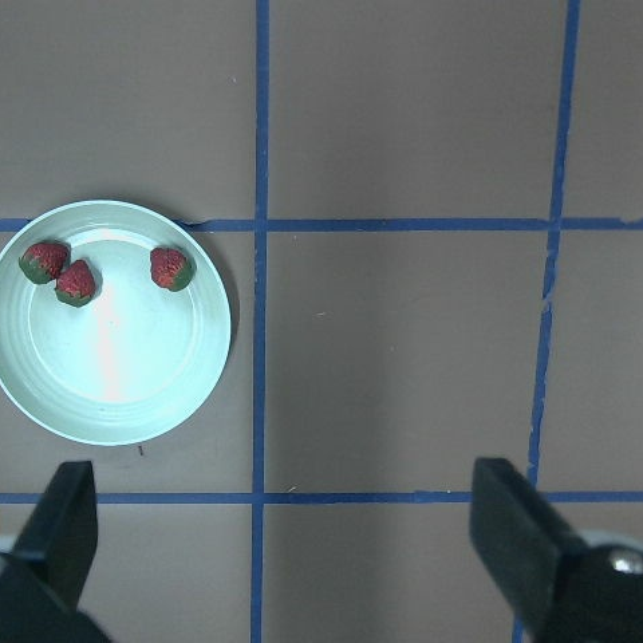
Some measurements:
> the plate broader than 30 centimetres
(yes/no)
No.
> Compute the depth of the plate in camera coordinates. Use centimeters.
52.8
